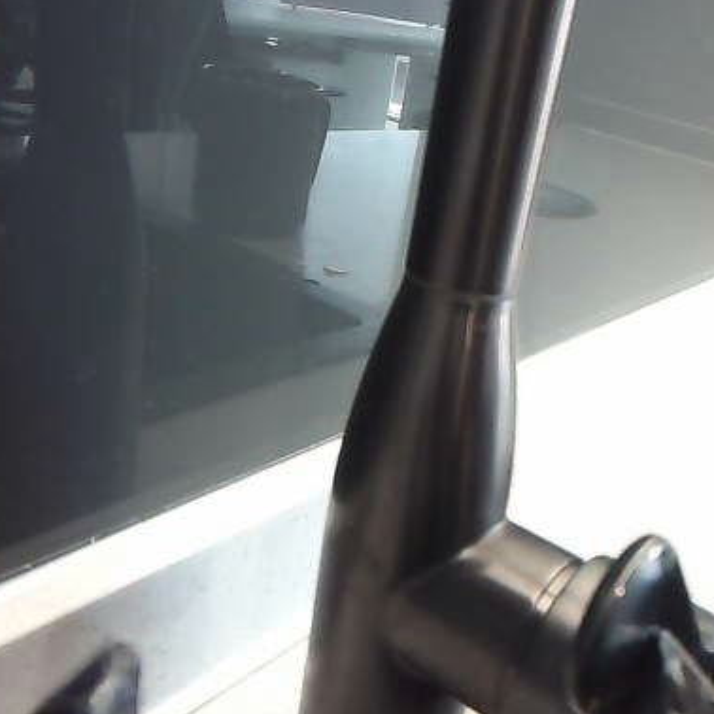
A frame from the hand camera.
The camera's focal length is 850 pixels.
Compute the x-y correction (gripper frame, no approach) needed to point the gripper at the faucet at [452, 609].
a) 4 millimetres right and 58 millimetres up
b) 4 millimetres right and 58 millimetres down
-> b
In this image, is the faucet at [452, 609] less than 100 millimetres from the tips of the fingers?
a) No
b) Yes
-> b
